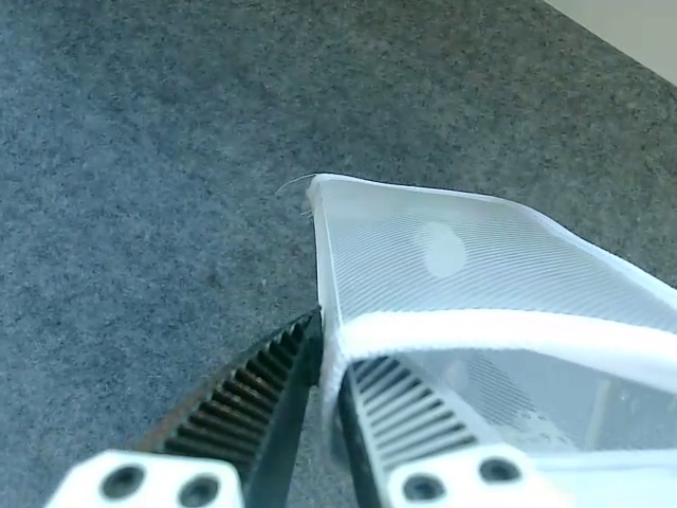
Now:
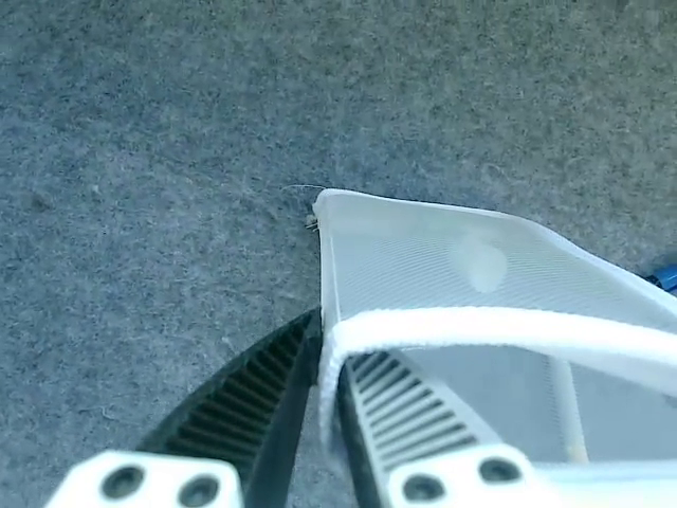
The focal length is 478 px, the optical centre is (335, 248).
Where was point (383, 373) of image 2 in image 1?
on the gripper
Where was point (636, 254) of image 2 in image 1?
out of view
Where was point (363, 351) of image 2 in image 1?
moved
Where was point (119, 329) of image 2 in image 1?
hidden
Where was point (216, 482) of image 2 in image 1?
on the gripper
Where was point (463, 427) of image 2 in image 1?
on the gripper
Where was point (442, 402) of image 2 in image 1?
on the gripper
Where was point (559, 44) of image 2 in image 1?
out of view
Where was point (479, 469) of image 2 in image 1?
on the gripper
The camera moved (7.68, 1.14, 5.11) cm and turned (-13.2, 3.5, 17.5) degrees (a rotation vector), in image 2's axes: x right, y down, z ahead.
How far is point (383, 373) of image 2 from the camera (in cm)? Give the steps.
Same point in image 1: it moves with the camera, so can't triangulate
Depth by eye ≈ 10.3 cm
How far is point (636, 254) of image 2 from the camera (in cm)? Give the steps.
Same point in image 1: out of view, so can't triangulate
Depth by eye ≈ 30.6 cm
